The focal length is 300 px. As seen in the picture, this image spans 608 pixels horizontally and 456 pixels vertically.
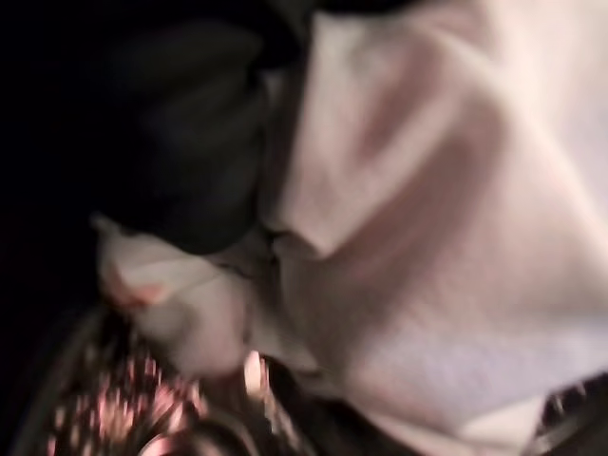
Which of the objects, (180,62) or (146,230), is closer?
(180,62)

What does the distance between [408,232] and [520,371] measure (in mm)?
44

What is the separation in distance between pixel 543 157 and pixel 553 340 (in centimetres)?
4.3

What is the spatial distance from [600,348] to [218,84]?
10.6cm

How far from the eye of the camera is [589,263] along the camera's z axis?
2.39 inches

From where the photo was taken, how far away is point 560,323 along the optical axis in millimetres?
69

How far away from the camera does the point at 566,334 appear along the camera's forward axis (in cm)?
7.0

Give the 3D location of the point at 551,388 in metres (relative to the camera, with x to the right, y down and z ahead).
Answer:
(0.065, 0.036, 0.074)

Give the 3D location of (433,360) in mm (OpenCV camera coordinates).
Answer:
(34, 28, 71)

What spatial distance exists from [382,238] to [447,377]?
3.6 centimetres

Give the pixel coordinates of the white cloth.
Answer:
(427, 238)

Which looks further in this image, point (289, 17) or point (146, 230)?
point (146, 230)

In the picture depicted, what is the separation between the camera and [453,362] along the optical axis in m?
0.07

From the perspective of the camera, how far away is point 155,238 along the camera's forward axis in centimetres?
8.5

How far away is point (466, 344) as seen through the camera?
71mm

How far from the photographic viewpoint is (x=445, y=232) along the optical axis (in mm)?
65

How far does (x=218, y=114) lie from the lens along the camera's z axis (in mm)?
62
